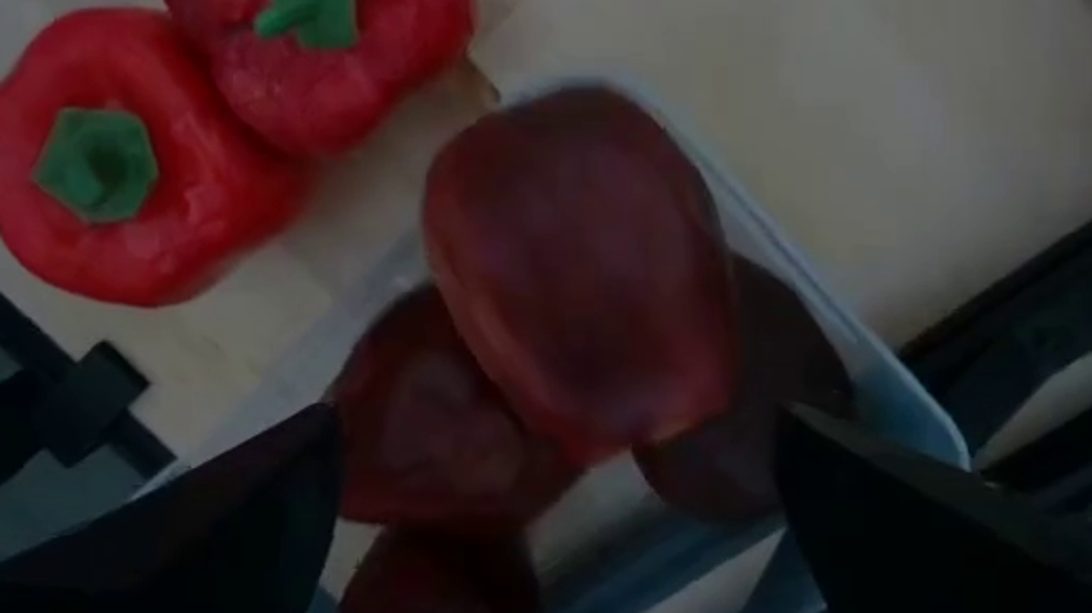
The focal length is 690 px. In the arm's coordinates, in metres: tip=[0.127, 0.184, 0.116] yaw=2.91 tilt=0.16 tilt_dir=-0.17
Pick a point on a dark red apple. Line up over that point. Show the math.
Dark red apple: pixel (578, 267)
Where the gripper would land: (576, 355)
Offset right in the picture ≈ 0.000 m
Offset up in the picture ≈ 0.016 m
Picture right, in the arm's axes = (cos(yaw), sin(yaw)) = (cos(2.91), sin(2.91)) = (-0.973, 0.230)
Picture up, in the arm's axes = (-sin(yaw), cos(yaw)) = (-0.230, -0.973)
Move = offset right * picture right + offset up * picture up = 0.000 * (-0.973, 0.230) + 0.016 * (-0.230, -0.973) = (-0.004, -0.016) m
Goal = tip + move = (0.127, 0.184) + (-0.004, -0.016) = (0.123, 0.168) m
Distance to move = sqrt((-0.004)^2 + (-0.016)^2) = 0.016 m
Already lined up (within 0.02 m)? 0.016 < 0.02, so yes
